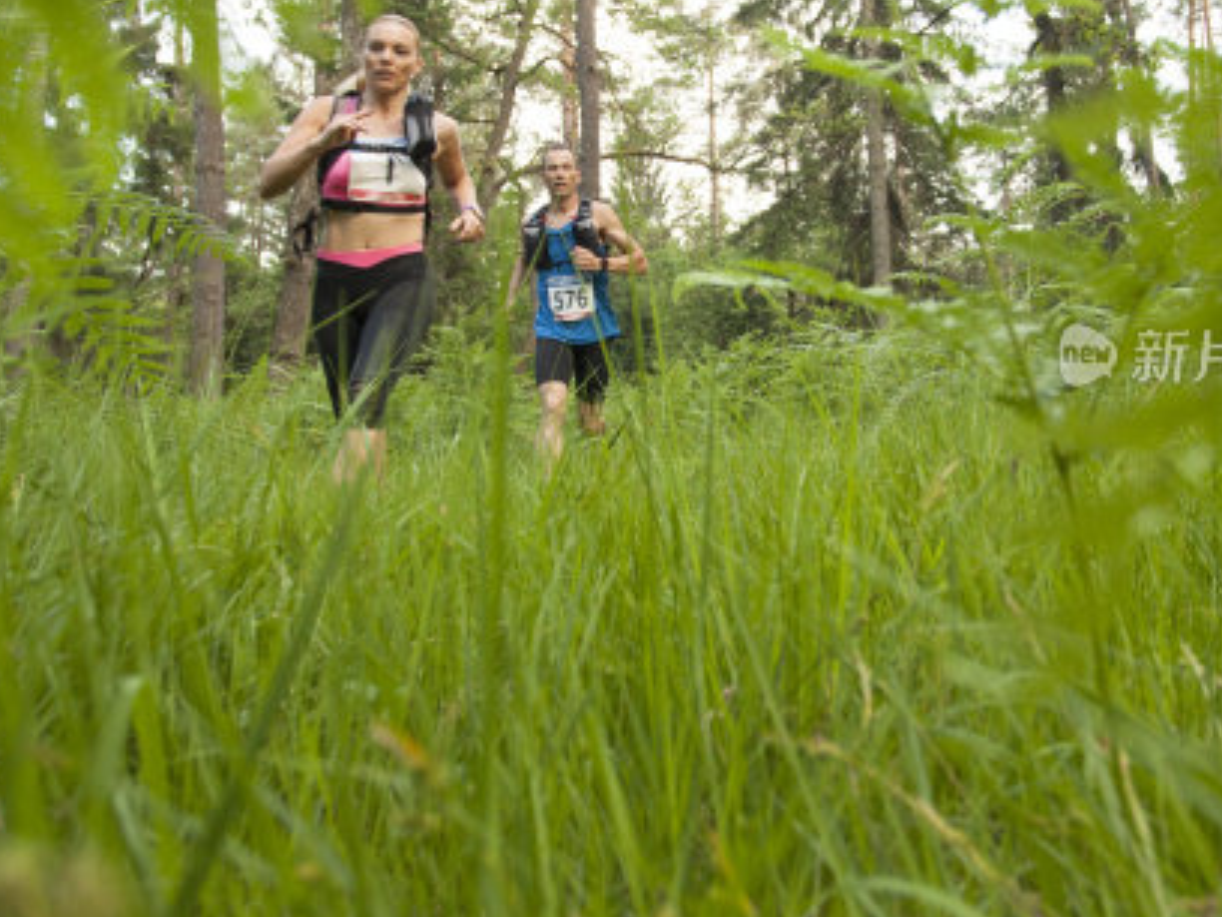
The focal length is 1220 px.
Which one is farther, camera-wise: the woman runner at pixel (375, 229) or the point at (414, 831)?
the woman runner at pixel (375, 229)
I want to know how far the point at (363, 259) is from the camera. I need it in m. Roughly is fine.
3.99 m
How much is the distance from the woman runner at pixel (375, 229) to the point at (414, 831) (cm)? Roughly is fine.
290 cm
